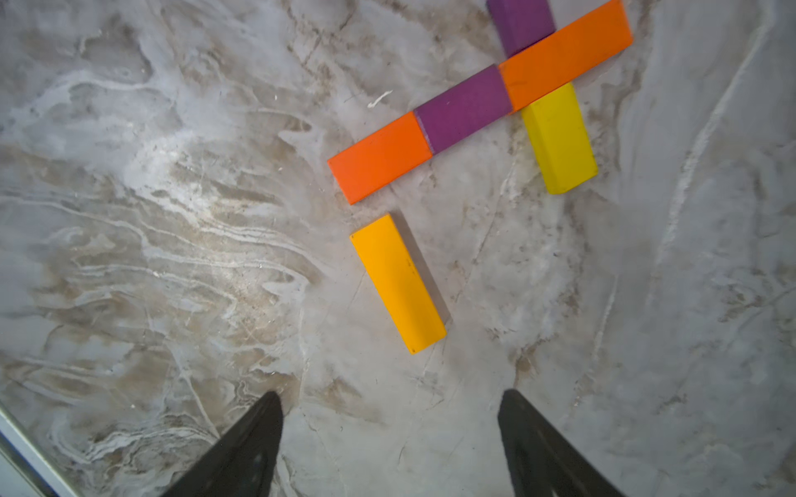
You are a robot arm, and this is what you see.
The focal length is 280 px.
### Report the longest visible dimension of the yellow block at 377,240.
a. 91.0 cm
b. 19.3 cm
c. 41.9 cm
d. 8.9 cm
d

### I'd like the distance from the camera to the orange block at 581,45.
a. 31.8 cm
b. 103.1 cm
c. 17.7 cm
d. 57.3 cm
c

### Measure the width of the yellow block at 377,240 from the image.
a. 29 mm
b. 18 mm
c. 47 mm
a

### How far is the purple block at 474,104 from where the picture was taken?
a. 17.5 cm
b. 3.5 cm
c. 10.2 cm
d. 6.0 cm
a

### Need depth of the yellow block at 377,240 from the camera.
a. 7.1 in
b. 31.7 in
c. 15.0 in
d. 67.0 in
a

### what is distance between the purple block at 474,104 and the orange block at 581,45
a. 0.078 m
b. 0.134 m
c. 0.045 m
a

